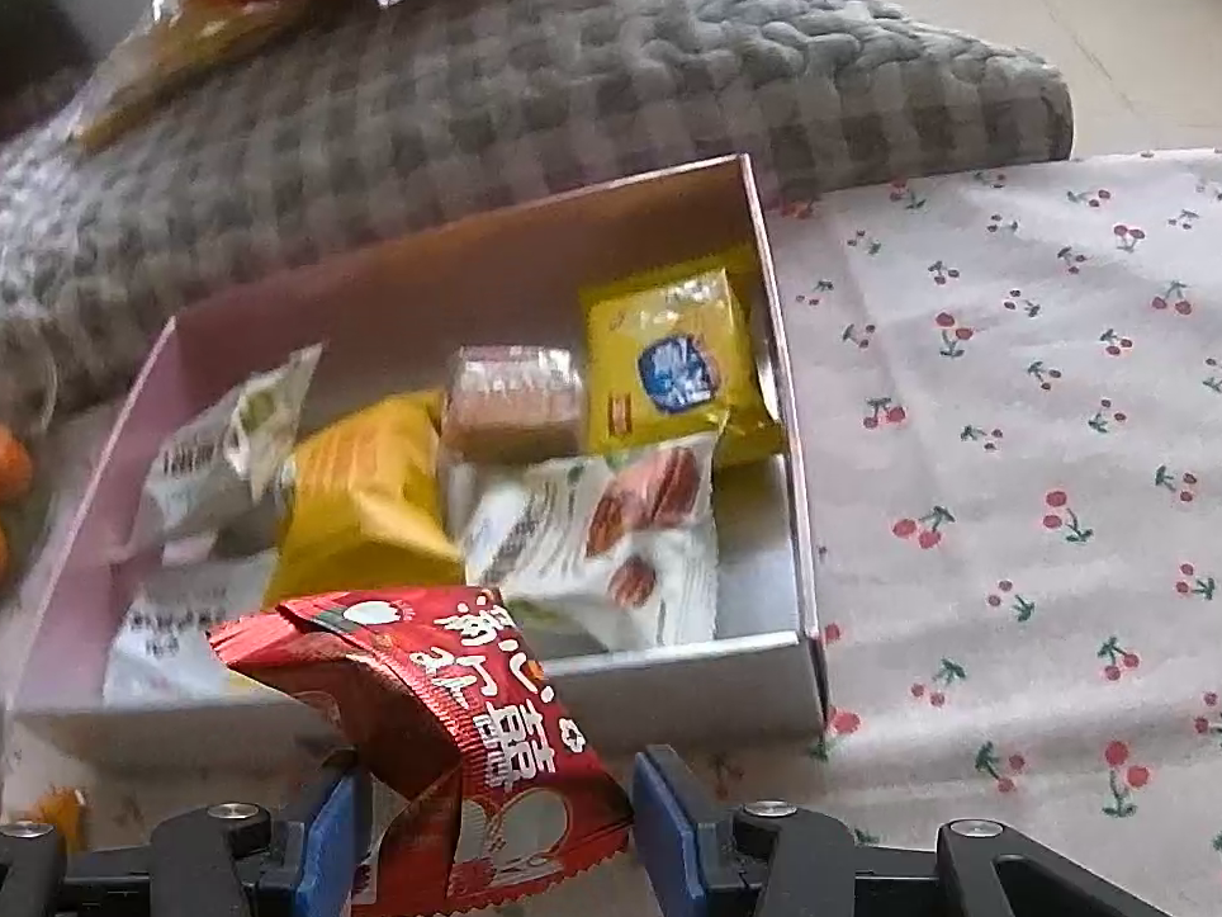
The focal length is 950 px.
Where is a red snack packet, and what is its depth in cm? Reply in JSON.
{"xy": [436, 688], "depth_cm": 12.5}
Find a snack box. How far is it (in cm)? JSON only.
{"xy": [393, 310], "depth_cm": 36.8}
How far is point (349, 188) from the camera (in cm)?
38.8
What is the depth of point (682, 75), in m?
0.338
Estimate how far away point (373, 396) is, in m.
0.364
